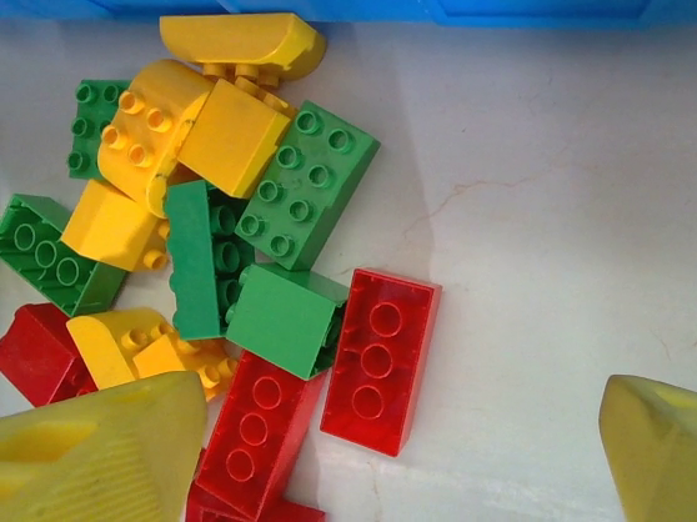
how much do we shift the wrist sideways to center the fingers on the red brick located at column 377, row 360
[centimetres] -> left by 0.9 centimeters
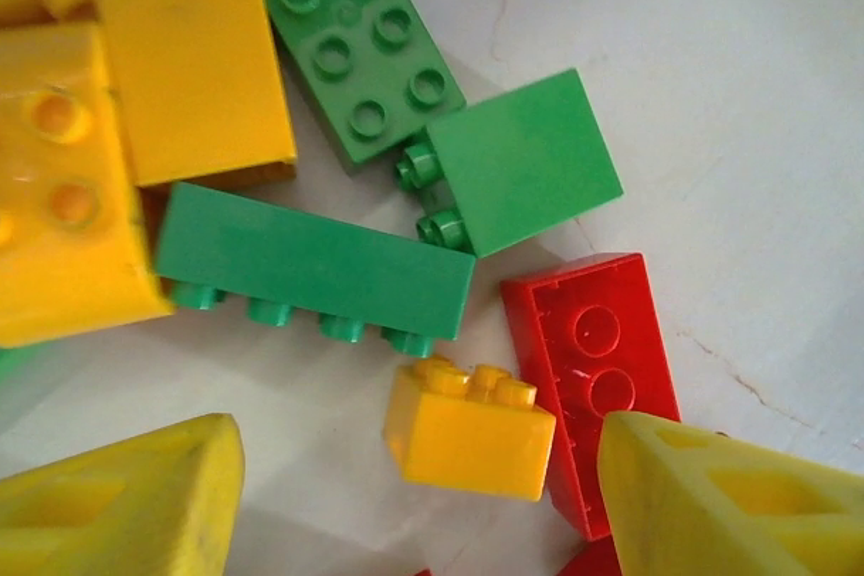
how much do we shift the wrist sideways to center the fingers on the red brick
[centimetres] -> right by 4.3 centimeters
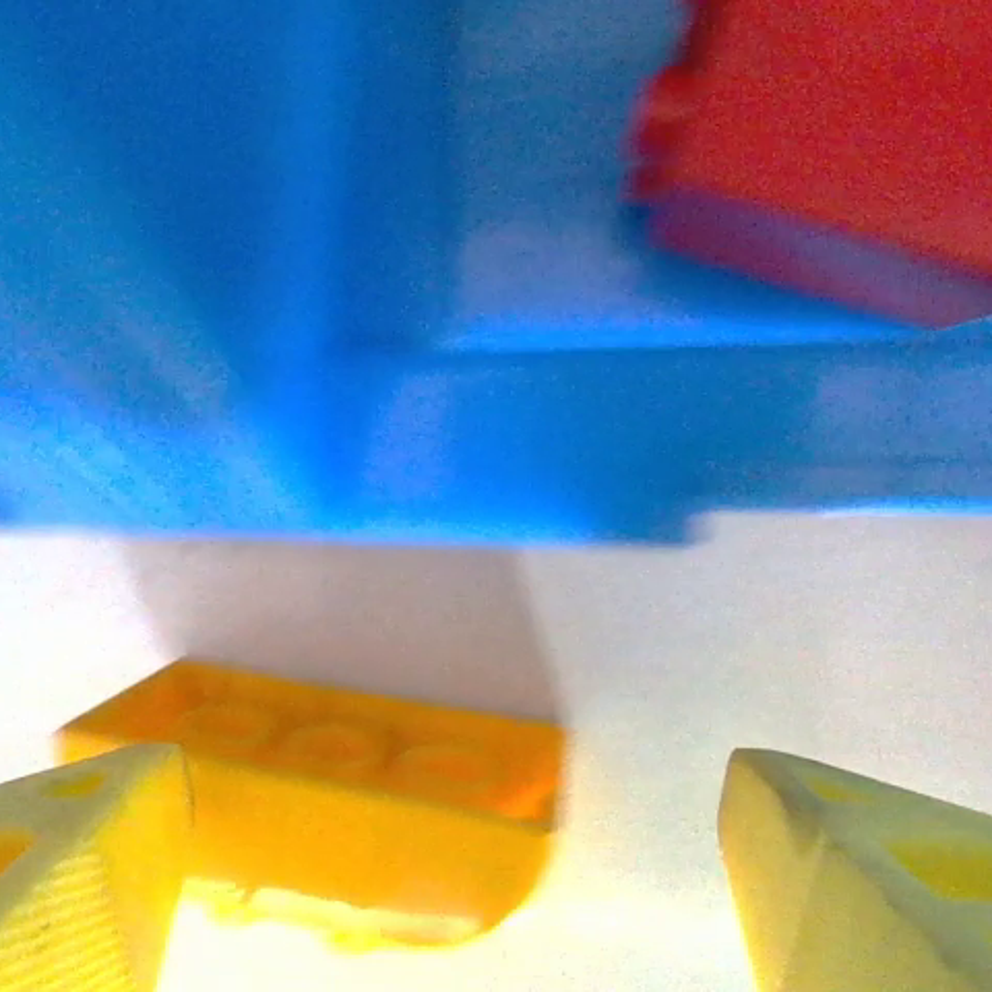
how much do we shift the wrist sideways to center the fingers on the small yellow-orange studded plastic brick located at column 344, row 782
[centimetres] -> left by 1.4 centimeters
